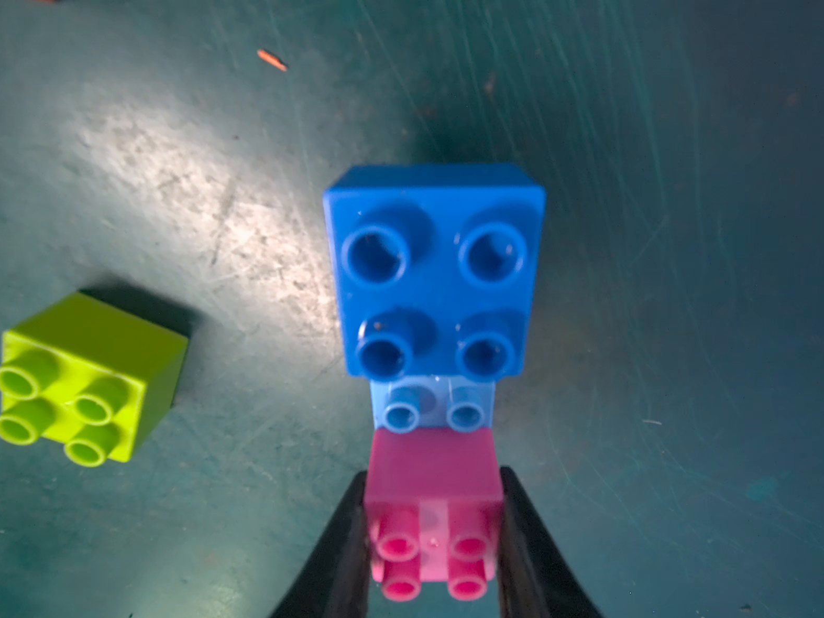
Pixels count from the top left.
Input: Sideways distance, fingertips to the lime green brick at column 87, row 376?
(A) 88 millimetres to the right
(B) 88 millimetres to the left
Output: (B)
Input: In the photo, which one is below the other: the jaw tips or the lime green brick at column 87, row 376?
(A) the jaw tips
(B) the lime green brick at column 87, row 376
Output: (A)
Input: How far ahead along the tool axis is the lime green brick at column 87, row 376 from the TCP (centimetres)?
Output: 0.8 centimetres
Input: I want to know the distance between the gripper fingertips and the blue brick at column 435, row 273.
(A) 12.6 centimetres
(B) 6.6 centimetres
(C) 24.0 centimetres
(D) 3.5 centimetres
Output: (B)
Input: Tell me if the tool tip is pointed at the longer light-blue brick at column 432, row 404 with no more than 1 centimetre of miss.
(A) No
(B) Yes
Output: (A)
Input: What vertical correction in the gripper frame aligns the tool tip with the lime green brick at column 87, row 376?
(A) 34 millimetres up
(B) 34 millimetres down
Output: (A)
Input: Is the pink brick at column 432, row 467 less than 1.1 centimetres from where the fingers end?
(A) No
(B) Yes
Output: (A)
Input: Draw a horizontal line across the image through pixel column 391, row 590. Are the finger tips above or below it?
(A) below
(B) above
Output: (B)
